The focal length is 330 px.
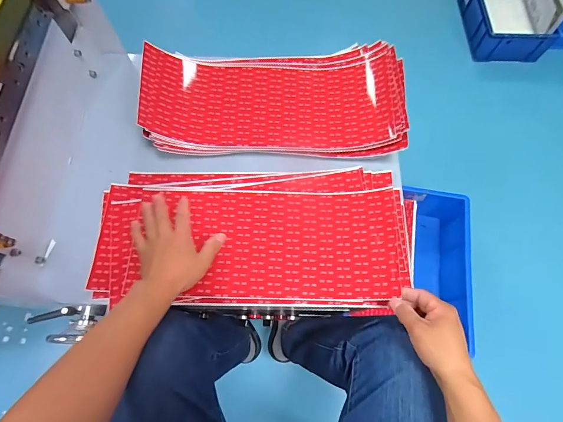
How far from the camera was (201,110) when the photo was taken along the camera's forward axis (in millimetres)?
594

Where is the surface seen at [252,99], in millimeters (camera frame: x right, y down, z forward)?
(-52, -206, 610)

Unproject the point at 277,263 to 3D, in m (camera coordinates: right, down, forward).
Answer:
(-0.006, 0.085, 0.528)

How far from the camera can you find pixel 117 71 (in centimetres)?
71.1

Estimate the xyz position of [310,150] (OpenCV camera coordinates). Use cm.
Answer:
(5.3, -10.7, 57.7)

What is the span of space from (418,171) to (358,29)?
0.82 meters

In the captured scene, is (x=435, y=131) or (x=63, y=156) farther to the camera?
(x=435, y=131)

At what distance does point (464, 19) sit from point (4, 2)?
65.66 inches

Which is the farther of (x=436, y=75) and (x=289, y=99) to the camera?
(x=436, y=75)

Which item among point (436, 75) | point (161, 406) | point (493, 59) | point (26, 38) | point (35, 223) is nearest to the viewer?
point (161, 406)

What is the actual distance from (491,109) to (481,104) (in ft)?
0.24

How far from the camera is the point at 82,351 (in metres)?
0.34

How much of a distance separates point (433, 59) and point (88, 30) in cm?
152.2

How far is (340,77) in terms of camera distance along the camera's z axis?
2.037 ft

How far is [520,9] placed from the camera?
1.40m

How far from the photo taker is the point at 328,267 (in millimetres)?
526

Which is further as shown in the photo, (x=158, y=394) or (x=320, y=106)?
(x=320, y=106)

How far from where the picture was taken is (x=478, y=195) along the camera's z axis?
1986 millimetres

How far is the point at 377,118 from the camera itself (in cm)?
56.3

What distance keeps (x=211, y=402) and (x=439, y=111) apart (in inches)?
65.41

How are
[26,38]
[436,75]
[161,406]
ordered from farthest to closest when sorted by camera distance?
[436,75] > [26,38] > [161,406]

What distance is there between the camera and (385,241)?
20.05 inches

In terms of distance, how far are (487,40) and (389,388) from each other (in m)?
1.49
